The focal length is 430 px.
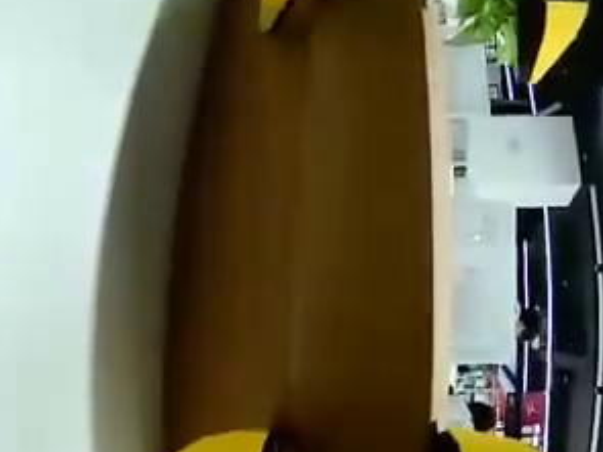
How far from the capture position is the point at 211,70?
17.6cm

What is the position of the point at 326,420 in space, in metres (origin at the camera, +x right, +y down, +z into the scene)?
(0.006, 0.051, 0.106)

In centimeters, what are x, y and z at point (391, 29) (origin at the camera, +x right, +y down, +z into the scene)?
(2.7, -6.3, 12.5)

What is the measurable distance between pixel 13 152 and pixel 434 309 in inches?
4.65

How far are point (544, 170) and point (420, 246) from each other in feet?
16.284

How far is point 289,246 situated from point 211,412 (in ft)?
0.187

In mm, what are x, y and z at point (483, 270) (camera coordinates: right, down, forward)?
(492, 121, 1095)

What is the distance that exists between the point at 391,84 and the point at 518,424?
3.792 m

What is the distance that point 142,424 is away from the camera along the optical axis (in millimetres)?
135

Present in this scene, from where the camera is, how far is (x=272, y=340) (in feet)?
0.392

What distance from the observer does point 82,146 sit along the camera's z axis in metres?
0.119

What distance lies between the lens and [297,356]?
0.114 m

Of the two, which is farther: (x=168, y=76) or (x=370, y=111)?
(x=168, y=76)

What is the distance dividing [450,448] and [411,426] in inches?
0.46

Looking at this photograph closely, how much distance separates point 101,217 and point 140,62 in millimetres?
58

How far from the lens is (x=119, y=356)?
130 mm

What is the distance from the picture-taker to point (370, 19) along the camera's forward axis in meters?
0.130

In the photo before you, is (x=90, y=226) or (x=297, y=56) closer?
(x=90, y=226)

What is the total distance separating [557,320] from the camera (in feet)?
14.940

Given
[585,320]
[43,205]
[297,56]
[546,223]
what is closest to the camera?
[43,205]

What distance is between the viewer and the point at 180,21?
0.529 feet

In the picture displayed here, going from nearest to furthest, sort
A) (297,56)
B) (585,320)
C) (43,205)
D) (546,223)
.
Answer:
1. (43,205)
2. (297,56)
3. (585,320)
4. (546,223)

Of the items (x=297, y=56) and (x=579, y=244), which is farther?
(x=579, y=244)
